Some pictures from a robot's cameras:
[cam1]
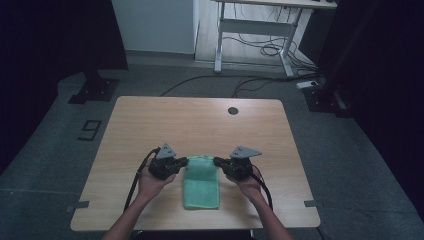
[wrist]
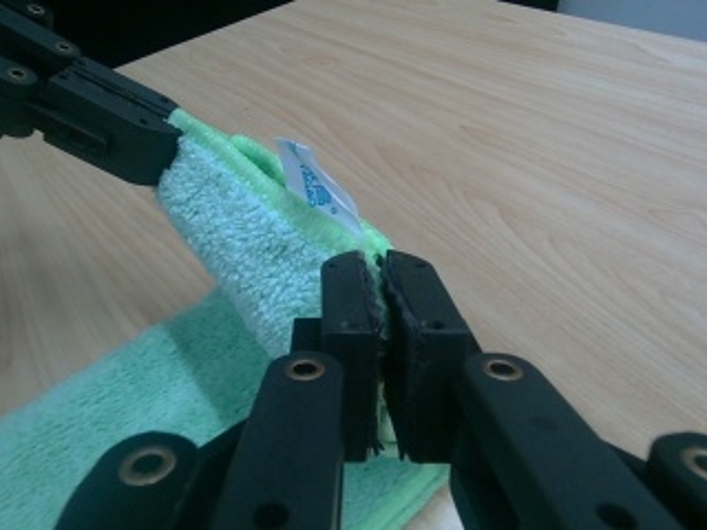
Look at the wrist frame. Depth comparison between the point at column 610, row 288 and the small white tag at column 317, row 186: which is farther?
the point at column 610, row 288
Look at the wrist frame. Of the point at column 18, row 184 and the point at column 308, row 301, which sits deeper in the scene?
the point at column 18, row 184
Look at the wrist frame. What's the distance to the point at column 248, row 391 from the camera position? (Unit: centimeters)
18.9 cm
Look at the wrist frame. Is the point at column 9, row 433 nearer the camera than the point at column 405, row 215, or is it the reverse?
the point at column 9, row 433
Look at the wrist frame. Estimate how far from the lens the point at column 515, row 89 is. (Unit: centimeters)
35.0 cm
